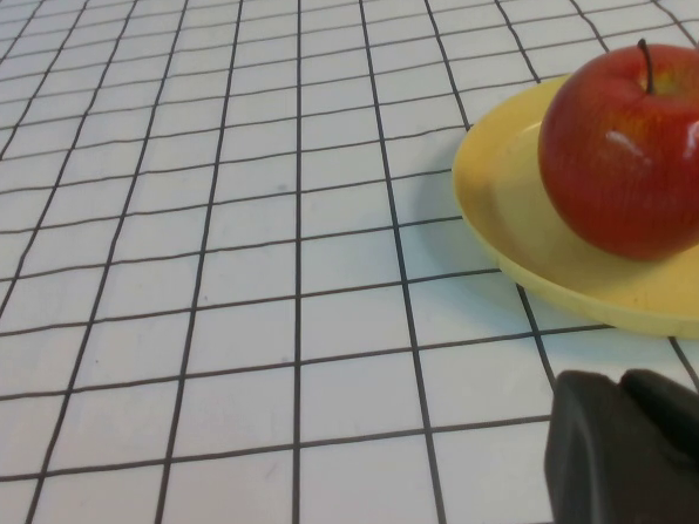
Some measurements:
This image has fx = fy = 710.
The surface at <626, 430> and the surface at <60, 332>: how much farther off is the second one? 23.9 centimeters
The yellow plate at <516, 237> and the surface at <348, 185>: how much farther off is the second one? 5.4 centimeters
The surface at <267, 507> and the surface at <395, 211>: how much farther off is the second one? 11.1 centimeters
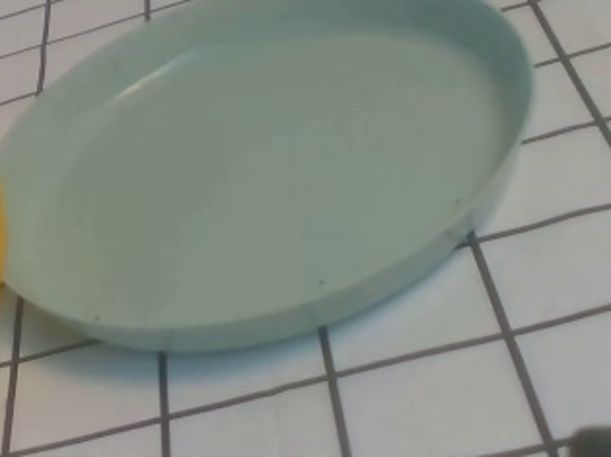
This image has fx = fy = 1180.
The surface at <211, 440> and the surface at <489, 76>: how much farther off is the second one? 9.8 centimeters
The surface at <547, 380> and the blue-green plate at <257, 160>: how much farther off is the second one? 10.9 centimeters
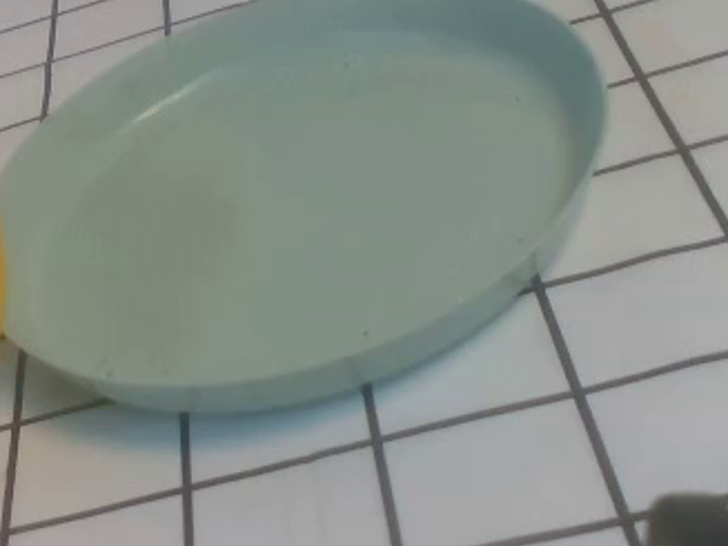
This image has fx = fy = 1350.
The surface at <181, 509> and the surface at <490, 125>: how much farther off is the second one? 9.5 centimeters
